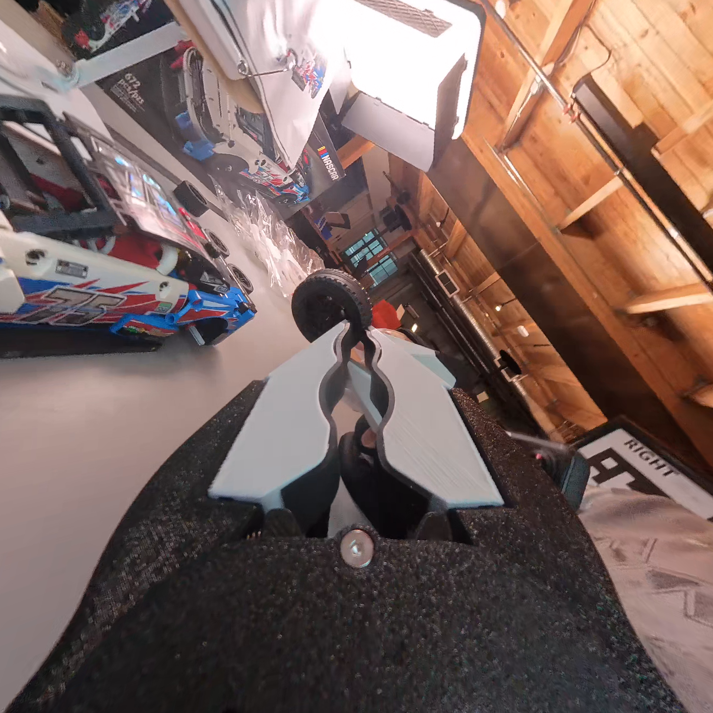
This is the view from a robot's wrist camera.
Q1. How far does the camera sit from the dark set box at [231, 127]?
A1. 51.9 centimeters

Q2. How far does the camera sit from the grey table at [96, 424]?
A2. 14.4 centimeters

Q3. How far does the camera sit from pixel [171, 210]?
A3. 19.1 centimeters

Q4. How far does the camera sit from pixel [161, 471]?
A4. 6.8 centimeters

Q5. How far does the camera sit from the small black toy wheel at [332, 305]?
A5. 14.9 centimeters

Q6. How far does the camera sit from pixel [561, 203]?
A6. 360.8 centimeters

